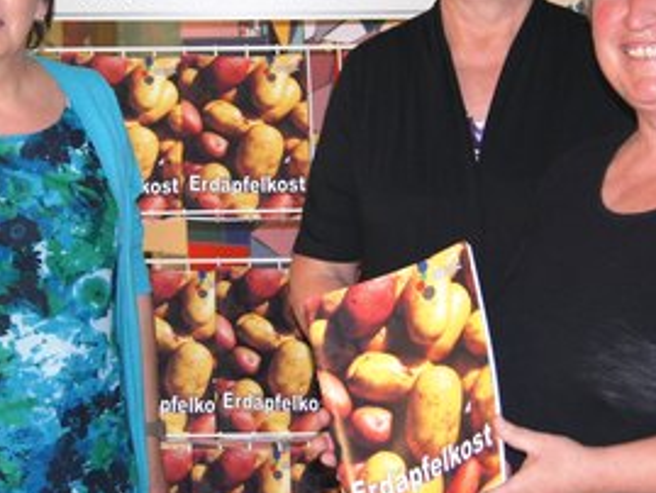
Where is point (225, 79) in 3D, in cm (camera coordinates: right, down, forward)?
(-22, -35, 265)

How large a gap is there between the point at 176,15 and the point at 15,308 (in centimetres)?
102

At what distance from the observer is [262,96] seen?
2648 mm

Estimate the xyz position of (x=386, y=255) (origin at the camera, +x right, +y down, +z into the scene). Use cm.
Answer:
(9, 1, 195)

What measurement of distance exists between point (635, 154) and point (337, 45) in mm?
1221

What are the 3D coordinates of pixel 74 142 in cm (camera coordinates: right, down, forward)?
(-38, -15, 185)

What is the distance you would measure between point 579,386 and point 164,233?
4.53 m

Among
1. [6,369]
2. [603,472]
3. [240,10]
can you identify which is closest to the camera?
[603,472]

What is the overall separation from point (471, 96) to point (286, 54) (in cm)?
76

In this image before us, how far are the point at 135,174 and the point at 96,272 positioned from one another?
226 millimetres

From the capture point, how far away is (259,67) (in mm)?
2639

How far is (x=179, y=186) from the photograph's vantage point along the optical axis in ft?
8.74

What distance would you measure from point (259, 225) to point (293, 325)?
1.20ft

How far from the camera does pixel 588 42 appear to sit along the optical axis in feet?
6.50

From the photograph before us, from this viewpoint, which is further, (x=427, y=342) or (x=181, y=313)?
(x=181, y=313)

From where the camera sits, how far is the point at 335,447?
5.03 ft

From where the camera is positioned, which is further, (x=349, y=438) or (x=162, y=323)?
(x=162, y=323)

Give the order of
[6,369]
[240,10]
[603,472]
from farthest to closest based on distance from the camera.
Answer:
[240,10]
[6,369]
[603,472]

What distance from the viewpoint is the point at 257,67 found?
2.64m

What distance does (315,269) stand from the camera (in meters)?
2.05

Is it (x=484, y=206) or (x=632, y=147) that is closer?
(x=632, y=147)

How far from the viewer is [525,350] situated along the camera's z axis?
1.52 metres

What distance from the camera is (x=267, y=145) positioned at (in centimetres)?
265
